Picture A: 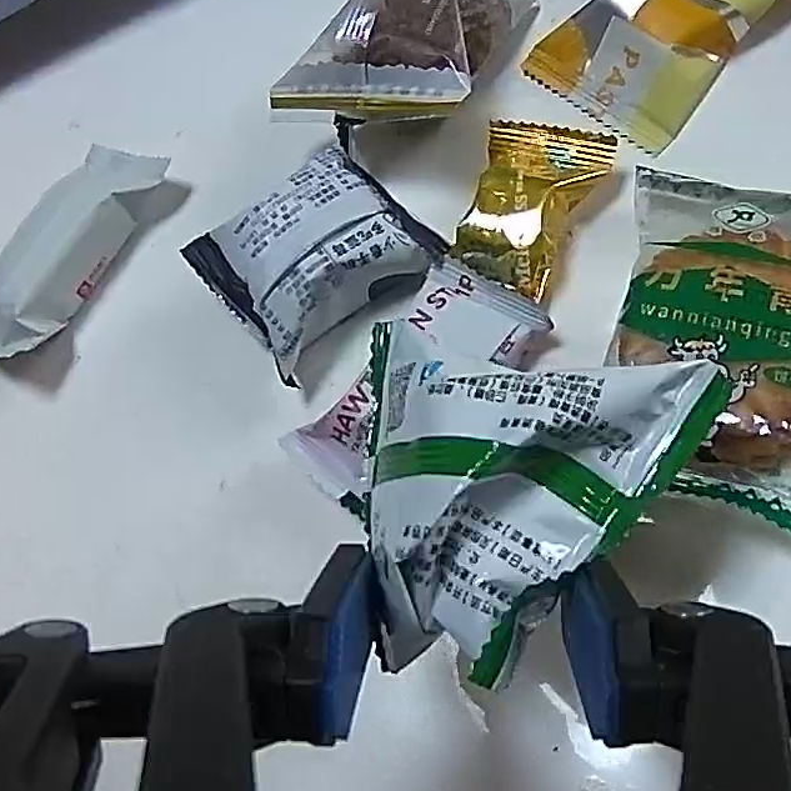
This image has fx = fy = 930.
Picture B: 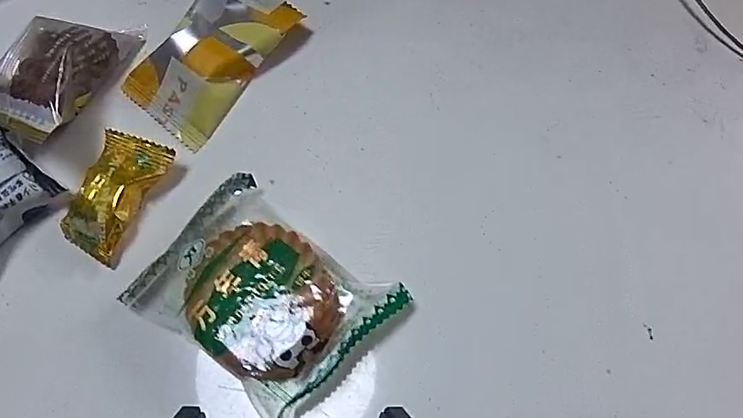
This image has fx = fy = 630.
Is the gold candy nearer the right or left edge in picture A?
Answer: Right.
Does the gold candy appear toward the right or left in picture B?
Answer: Left.
